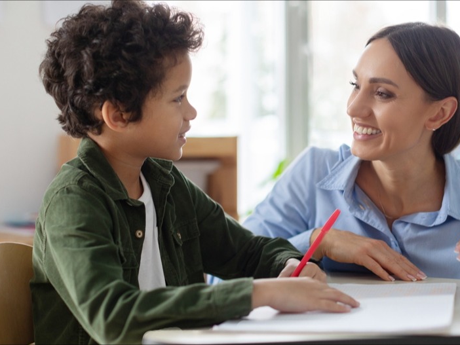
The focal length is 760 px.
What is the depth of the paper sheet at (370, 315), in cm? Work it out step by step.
Edge pixels: (214, 326), (451, 322)
Physical size ≈ 35.1 cm
Size in pixels = √((451 − 214)² + (326 − 322)²) = 237 px
Depth = focal length × physical size ÷ size in pixels = 760 × 35.1 ÷ 237 = 112.6 cm
